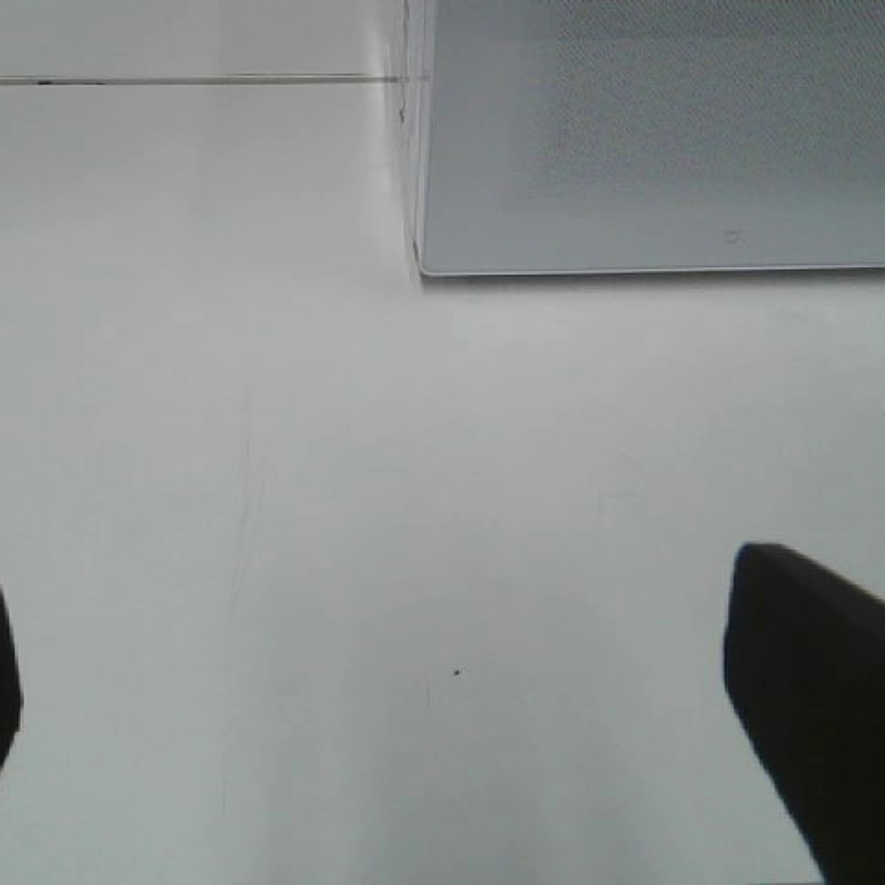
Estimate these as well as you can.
Is the gripper to the left of the white microwave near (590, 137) in the image?
(a) Yes (b) No

(a) Yes

Does the TCP fall short of the white microwave after 30 inches along its heading?
(a) No (b) Yes

(a) No

Work out whether, in its camera frame, the gripper shifts up or down to point straight at the white microwave.
(a) up (b) down

(a) up

